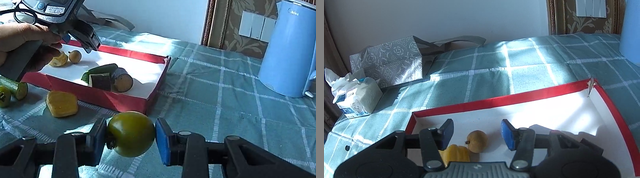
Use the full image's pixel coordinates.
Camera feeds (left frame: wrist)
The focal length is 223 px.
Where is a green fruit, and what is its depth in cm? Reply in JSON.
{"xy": [132, 134], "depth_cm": 12.6}
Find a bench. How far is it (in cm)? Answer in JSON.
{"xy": [251, 110], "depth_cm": 37.8}
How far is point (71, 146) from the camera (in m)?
0.081
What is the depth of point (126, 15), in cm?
95.3
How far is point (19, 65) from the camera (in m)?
0.271
